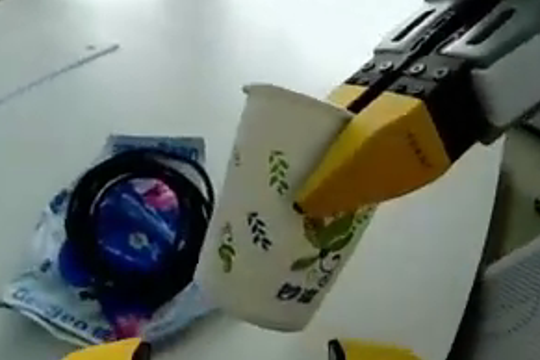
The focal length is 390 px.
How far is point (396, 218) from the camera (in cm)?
32.8
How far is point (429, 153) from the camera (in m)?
0.105
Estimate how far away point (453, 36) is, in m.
0.122
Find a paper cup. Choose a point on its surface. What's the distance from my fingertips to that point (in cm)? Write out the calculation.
Where the fingertips would meet: at (232, 322), depth ≈ 12.4 cm
Paper cup: at (271, 262), depth ≈ 12.7 cm
Ahead = object depth − fingertip depth = 12.7 − 12.4 = 0.3 cm
Right of the fingertips ≈ 1.3 cm
Down from the fingertips ≈ -2.0 cm
Distance = √(ahead² + right² + down²) = √(0.3² + 1.3² + (-2.0)²) = 2.4 cm
